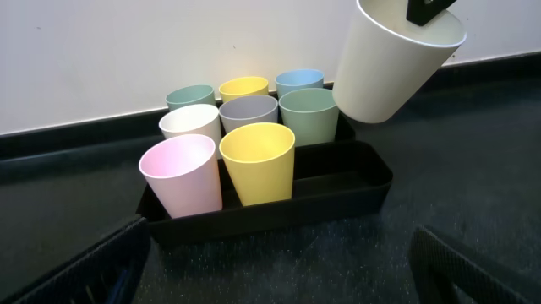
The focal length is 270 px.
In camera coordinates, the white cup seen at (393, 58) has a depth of 18.0 centimetres.
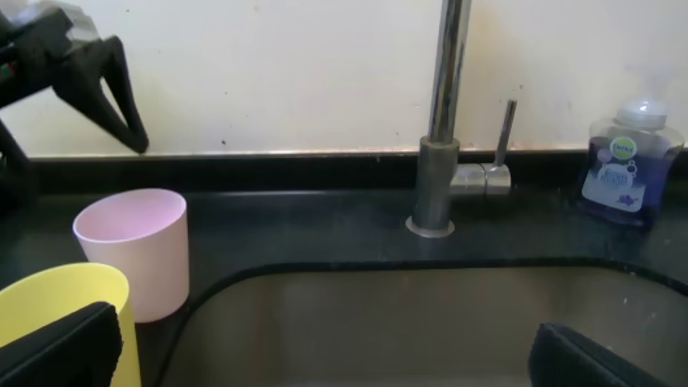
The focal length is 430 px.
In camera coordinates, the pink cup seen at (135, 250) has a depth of 28.5 centimetres.
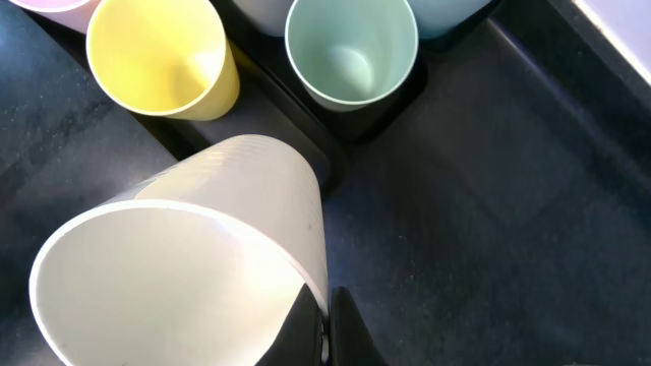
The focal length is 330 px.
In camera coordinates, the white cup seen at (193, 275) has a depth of 12.0 centimetres.
